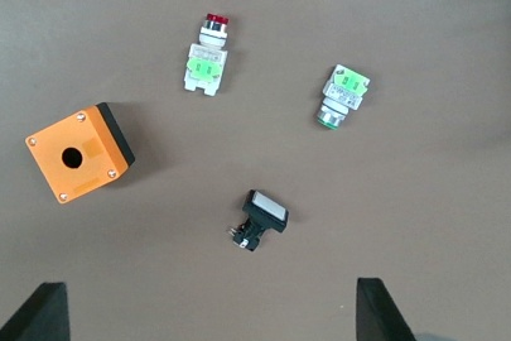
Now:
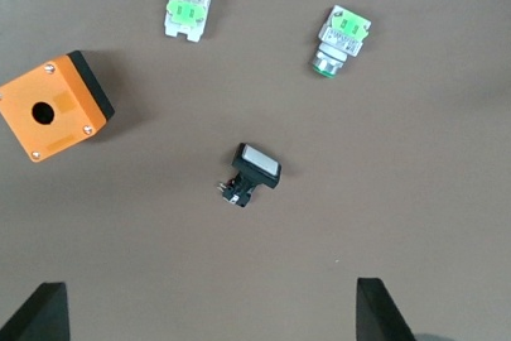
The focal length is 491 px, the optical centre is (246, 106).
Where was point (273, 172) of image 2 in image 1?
[280, 217]
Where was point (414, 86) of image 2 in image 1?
[410, 138]
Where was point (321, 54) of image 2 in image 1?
[325, 108]
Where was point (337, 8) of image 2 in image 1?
[339, 66]
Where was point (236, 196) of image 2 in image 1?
[246, 240]
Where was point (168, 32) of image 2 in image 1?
[187, 86]
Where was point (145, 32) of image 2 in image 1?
[166, 86]
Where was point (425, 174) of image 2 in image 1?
[424, 221]
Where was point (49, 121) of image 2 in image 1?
[77, 166]
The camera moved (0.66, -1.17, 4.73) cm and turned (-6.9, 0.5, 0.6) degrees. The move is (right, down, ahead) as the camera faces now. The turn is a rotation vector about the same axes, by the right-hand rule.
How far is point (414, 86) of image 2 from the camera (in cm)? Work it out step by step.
In image 1: (410, 138)
Lens distortion: small
Without the rotation = (410, 138) rotated by (6.9, -0.5, -0.6) degrees = (405, 77)
Shift in x = 405 - 414 = -9 px, too small to triangulate
Depth by eye ≈ 49.4 cm
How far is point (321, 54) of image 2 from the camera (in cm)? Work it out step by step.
In image 1: (325, 108)
Lens distortion: small
Without the rotation = (325, 108) rotated by (6.9, -0.5, -0.6) degrees = (321, 48)
Shift in y = 48 - 54 = -6 px, too small to triangulate
Depth by eye ≈ 46.8 cm
